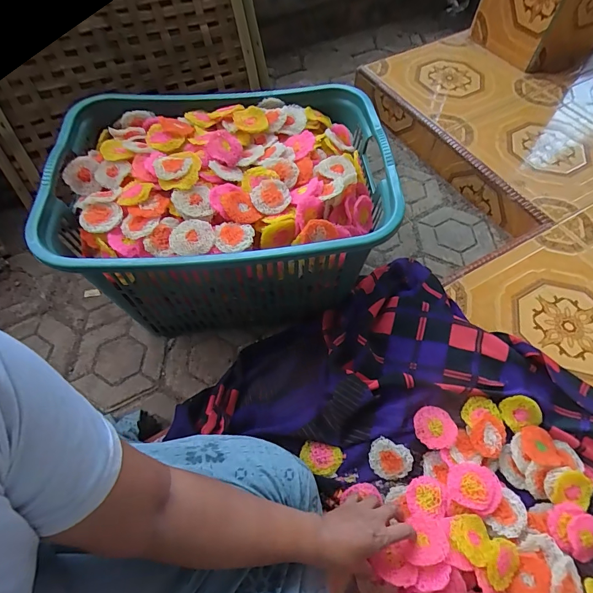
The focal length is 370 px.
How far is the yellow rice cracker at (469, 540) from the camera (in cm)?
53.7
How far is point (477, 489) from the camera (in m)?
0.561
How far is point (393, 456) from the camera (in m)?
0.611
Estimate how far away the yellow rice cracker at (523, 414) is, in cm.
63.9
